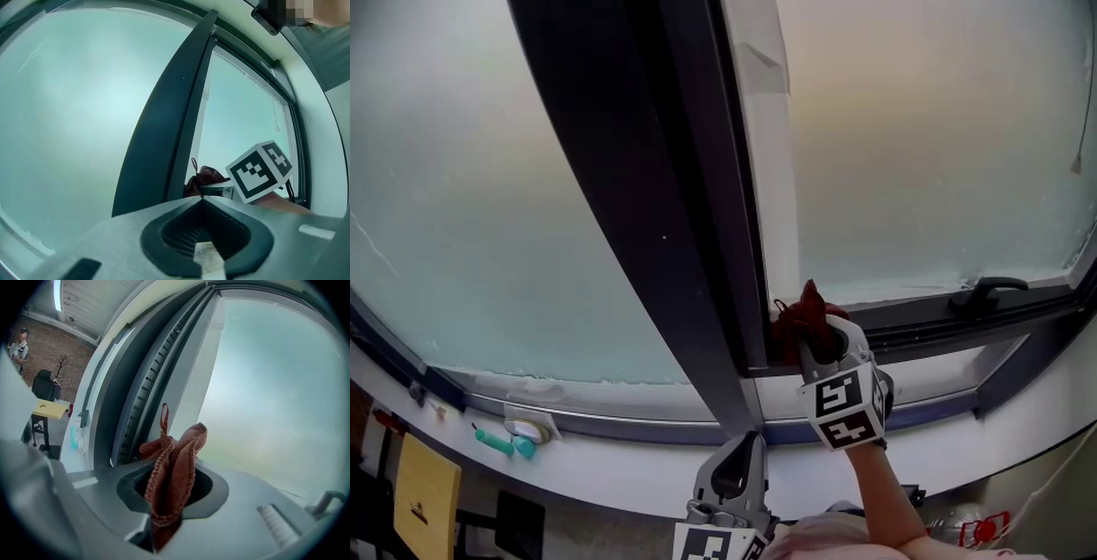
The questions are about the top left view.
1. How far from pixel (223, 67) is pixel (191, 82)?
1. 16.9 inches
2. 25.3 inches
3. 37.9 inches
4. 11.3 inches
1.
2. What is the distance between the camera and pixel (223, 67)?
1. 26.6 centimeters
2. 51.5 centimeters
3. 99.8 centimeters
2.
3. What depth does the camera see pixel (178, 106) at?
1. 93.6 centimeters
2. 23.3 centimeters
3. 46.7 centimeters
2.
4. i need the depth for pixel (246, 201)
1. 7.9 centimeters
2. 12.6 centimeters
2.
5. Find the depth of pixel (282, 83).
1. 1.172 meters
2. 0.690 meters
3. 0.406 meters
2.
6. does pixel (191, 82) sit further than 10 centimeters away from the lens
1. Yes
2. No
1.
